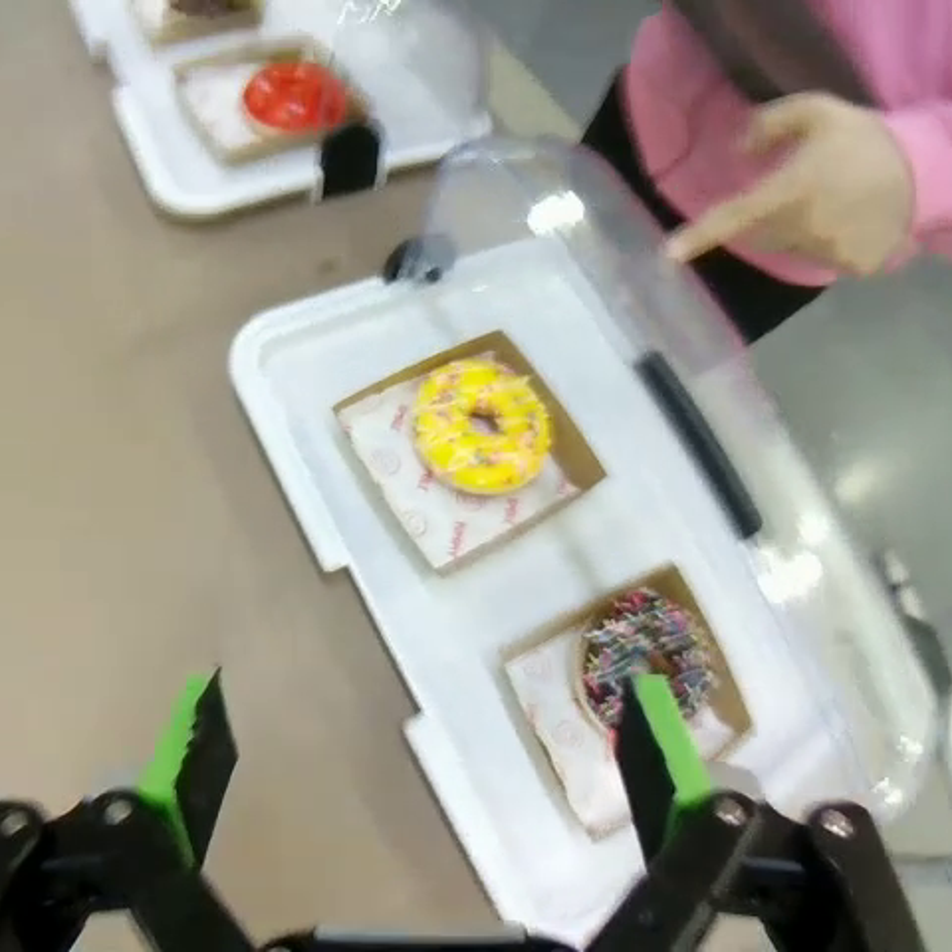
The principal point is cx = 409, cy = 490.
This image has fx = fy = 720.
What is the camera-relative position of the yellow donut, in m, with the axes x right, y down, z forward? Answer: (0.049, -0.048, 0.487)
